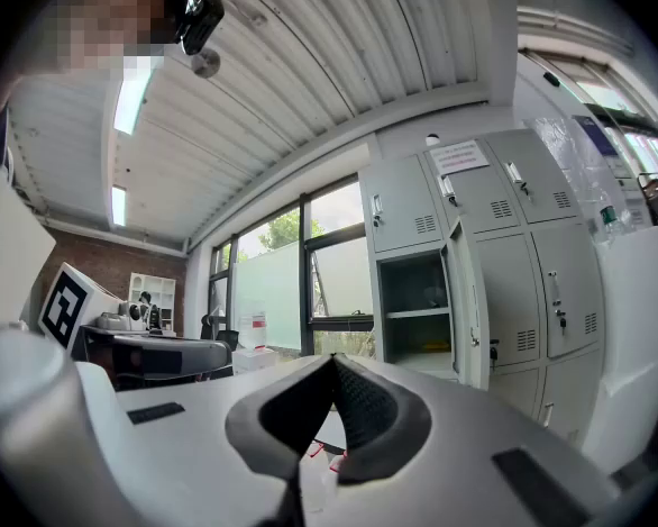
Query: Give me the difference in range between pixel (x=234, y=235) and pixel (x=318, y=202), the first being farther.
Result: 0.84 metres.
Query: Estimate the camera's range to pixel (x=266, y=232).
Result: 2.37 metres.
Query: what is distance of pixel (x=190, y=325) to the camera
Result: 2.79 metres.
